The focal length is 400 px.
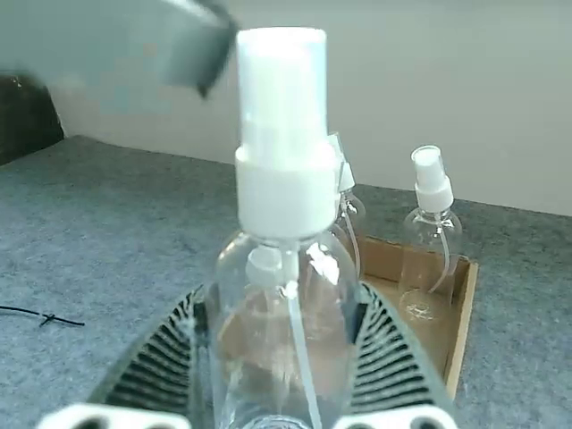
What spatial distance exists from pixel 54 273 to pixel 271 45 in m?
0.41

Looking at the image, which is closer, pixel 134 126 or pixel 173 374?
pixel 173 374

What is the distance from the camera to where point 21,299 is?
374 millimetres

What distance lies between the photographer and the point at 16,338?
1.097 ft

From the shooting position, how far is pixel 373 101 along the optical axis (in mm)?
457

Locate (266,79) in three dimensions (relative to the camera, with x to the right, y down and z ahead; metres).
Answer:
(-0.006, -0.026, 0.078)

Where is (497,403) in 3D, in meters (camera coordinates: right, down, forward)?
(0.130, 0.122, 0.261)

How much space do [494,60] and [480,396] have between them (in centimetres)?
30.1

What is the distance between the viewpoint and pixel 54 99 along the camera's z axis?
2.264ft

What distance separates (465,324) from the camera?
0.867 feet

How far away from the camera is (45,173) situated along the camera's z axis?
601mm

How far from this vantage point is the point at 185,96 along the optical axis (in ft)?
1.87

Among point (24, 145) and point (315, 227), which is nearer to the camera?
point (315, 227)

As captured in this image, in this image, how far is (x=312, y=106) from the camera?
0.08 meters

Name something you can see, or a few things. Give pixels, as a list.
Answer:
- clear bottle [279, 349]

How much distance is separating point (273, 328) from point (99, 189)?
1.716 ft

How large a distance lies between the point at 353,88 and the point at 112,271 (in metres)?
0.32
